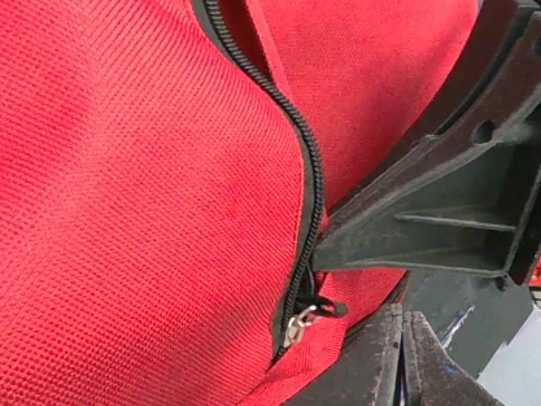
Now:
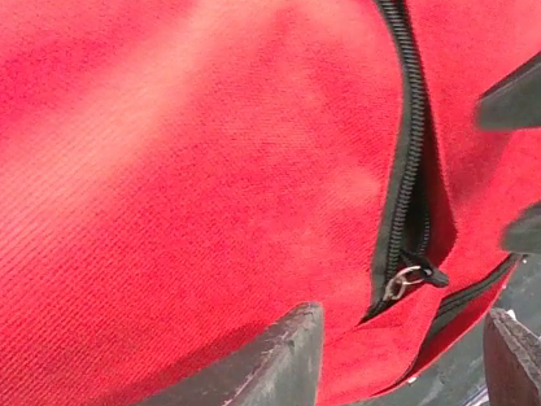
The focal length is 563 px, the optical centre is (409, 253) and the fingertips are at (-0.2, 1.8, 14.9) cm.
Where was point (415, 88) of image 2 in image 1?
[312, 147]
